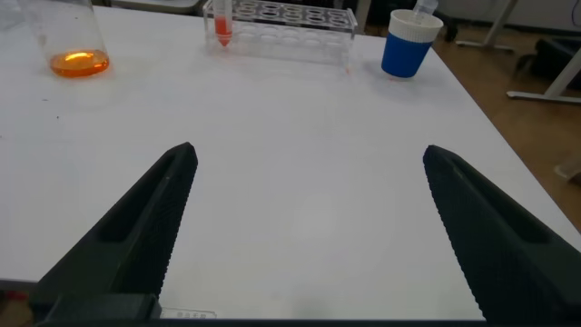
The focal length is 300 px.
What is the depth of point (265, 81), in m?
0.448
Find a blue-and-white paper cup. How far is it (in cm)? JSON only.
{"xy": [412, 35], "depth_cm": 43.3}
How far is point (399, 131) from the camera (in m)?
0.385
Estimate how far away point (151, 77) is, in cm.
42.4
